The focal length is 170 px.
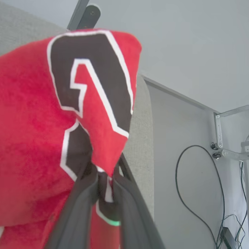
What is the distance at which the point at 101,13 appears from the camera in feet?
1.569

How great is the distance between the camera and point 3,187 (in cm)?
15.4

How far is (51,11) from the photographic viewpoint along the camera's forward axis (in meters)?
0.398

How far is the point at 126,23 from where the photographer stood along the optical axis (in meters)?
0.528

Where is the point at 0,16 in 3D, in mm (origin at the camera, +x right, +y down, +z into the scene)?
(-173, -152, 214)

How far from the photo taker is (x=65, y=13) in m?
0.413

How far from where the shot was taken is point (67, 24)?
0.445 m

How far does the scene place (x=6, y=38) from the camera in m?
0.210

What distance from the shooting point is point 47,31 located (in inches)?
10.14

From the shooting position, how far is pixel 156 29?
551 mm
